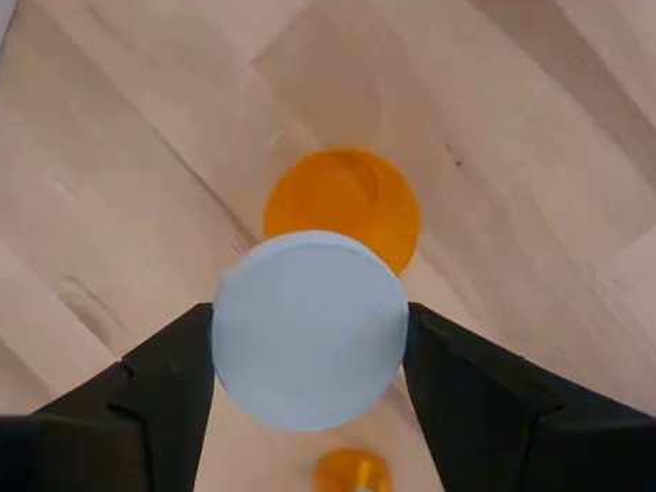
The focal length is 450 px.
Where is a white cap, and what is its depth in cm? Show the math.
Pixel: (309, 324)
Endpoints: (309, 231), (309, 429)
Apparent span = 429 - 231 = 198 px
Real span ≈ 4.6 cm
Depth = focal length × real span / apparent span = 450 × 4.6 / 198 = 10.5 cm
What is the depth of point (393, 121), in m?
0.176
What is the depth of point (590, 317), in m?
0.185
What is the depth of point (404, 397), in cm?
20.4
